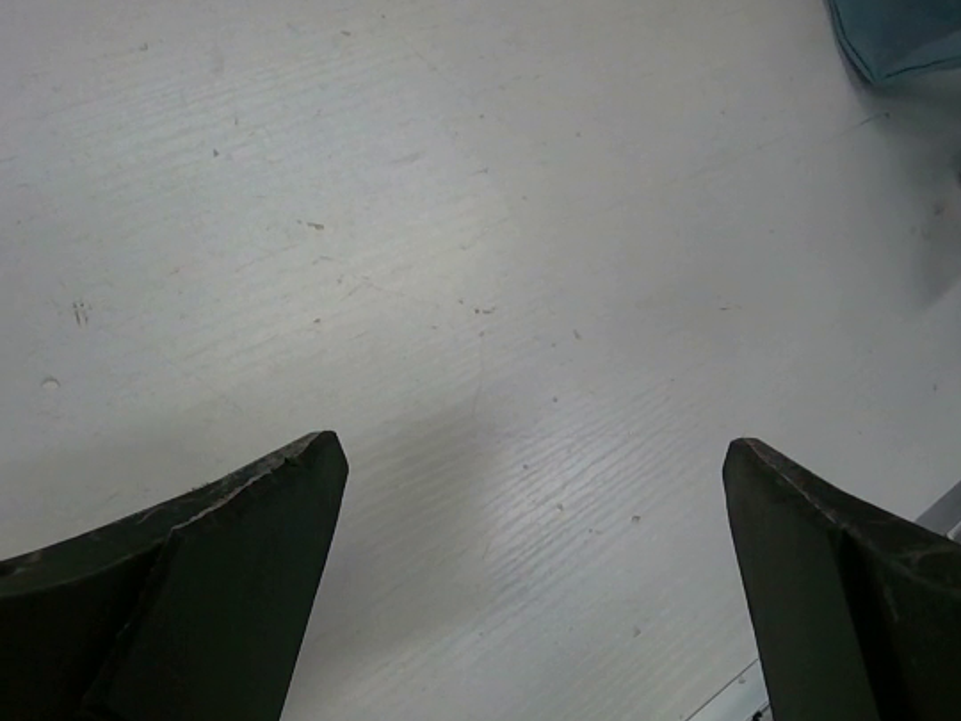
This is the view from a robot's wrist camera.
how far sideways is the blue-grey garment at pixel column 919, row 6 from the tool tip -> 0.166 m right
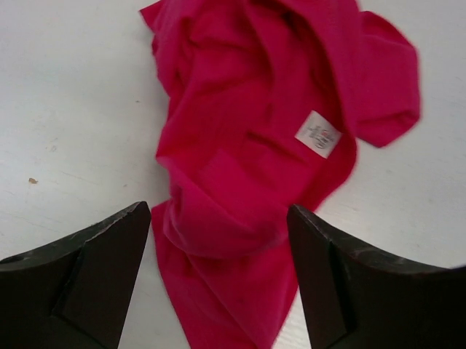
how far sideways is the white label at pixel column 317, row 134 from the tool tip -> 0.075 m right
